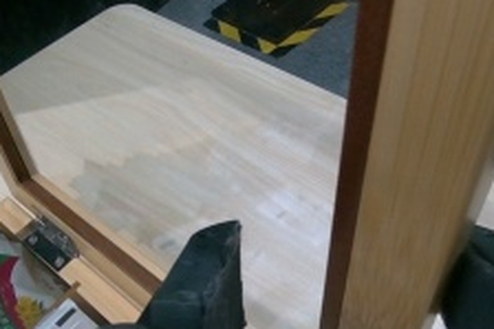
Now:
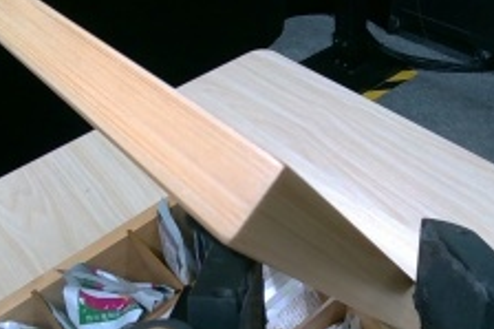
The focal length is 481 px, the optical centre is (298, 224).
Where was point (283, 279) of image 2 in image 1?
out of view
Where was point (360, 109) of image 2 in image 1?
[243, 71]
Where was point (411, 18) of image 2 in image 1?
out of view
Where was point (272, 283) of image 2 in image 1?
out of view
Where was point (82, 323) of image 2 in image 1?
out of view
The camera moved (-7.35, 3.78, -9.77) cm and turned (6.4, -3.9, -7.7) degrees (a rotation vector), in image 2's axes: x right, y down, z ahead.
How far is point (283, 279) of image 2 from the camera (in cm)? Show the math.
In image 1: out of view, so can't triangulate
Estimated depth ≈ 30.5 cm
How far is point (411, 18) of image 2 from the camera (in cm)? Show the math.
In image 1: out of view, so can't triangulate
Estimated depth ≈ 172.2 cm
